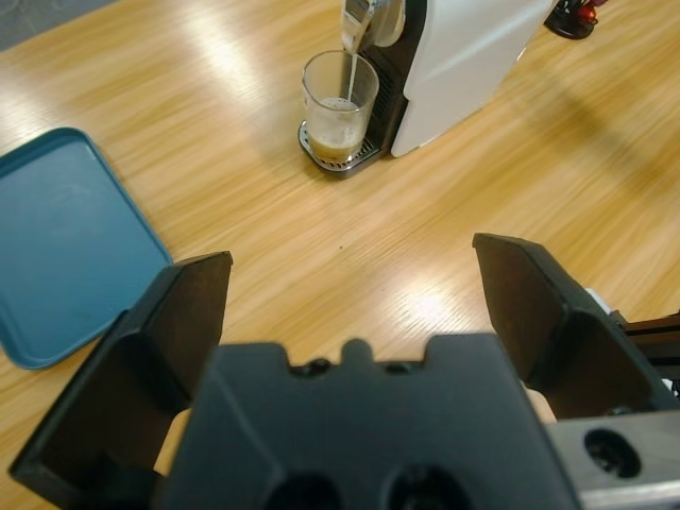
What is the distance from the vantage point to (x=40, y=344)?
0.993 feet

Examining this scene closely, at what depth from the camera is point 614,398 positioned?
65 millimetres

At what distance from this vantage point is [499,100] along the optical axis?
0.459m

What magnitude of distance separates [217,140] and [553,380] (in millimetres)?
416

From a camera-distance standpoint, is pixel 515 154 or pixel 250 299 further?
pixel 515 154

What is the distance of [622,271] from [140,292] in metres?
0.580

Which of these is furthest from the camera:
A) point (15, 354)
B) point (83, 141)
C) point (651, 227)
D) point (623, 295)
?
point (651, 227)

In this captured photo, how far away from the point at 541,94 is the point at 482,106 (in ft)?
0.366

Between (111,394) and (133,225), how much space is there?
34.1 centimetres

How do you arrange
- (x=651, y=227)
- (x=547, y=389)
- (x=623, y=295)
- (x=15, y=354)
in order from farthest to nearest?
(x=651, y=227) → (x=623, y=295) → (x=15, y=354) → (x=547, y=389)

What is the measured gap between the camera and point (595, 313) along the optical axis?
7.0 cm

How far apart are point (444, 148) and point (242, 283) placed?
31.4 cm

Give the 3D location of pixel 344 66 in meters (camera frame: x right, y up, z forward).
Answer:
(-0.003, 0.208, 0.313)

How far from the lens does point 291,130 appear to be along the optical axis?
0.401 m

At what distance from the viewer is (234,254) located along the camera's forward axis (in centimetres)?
35.1

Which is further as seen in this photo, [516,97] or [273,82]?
[516,97]

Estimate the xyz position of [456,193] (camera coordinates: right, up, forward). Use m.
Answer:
(0.141, 0.106, 0.408)

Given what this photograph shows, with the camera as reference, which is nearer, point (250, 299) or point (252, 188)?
point (250, 299)

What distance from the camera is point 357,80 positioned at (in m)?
0.322

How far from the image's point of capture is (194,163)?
14.69 inches

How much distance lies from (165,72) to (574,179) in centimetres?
56.6

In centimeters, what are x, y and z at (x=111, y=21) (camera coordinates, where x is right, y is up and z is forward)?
(-32.0, 34.3, 41.1)

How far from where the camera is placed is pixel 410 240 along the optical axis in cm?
38.3
